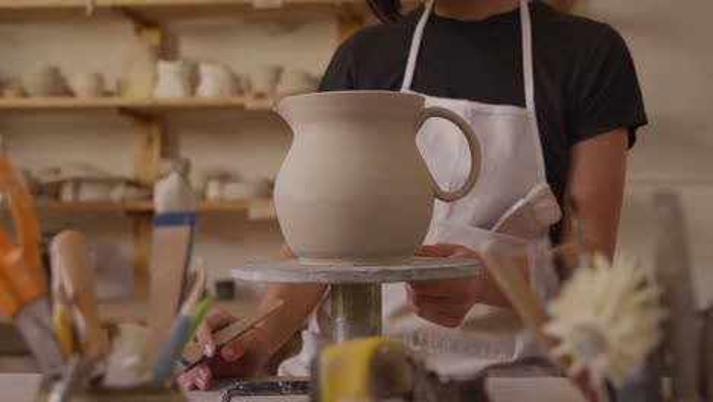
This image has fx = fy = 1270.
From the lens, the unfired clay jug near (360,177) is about 1228mm away.
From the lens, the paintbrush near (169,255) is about 982mm away.
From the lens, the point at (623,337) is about 906mm away.
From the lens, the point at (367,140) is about 1241mm away.
